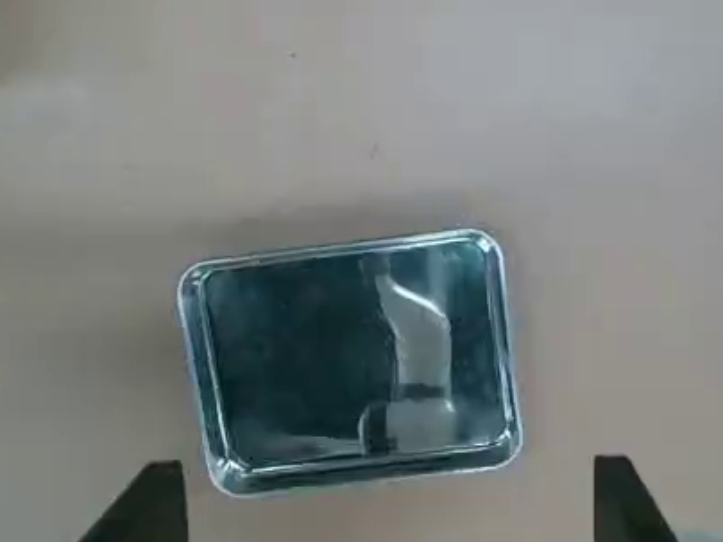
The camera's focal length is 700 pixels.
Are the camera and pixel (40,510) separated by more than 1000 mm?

No

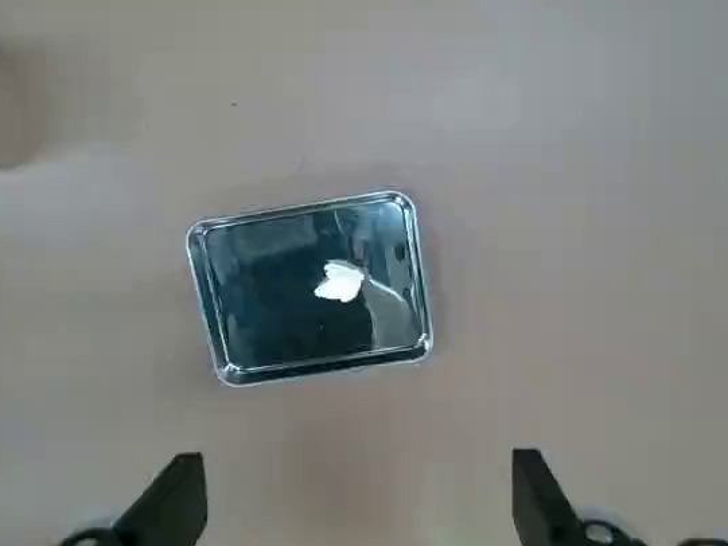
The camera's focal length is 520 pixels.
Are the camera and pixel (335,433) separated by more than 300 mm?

Yes

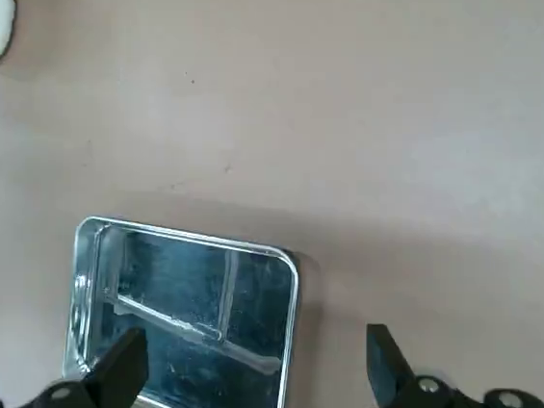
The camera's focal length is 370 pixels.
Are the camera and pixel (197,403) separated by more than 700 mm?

No

